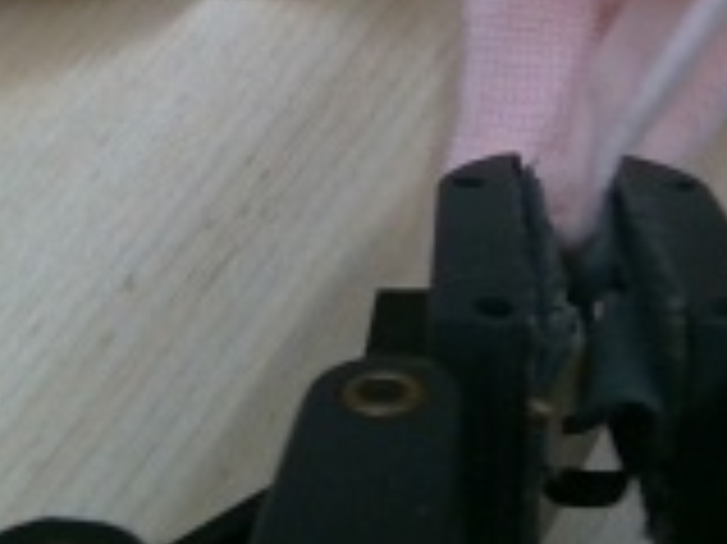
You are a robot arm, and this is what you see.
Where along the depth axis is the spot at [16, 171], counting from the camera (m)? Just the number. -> 0.123
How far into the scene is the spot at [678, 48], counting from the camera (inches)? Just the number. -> 4.0
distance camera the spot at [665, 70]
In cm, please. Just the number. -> 10.3
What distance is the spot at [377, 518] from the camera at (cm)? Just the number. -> 5.6
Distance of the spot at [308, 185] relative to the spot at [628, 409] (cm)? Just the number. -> 5.7
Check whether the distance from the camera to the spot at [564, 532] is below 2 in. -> No.
